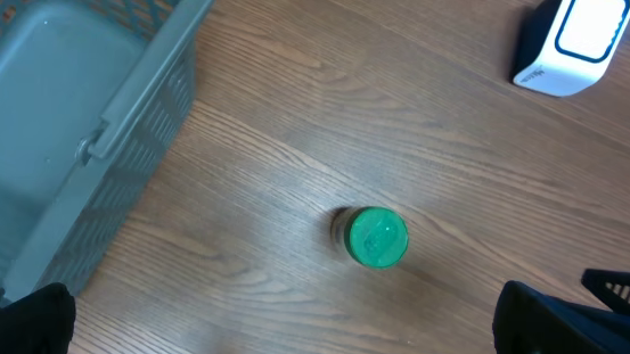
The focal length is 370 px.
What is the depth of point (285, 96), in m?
0.489
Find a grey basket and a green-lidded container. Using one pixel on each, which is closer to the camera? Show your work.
Grey basket: pixel (51, 48), depth ≈ 46.8 cm
Green-lidded container: pixel (368, 228), depth ≈ 39.4 cm
Depths: 39.4 < 46.8
Closer: green-lidded container
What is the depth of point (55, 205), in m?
0.202
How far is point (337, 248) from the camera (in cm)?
47.3
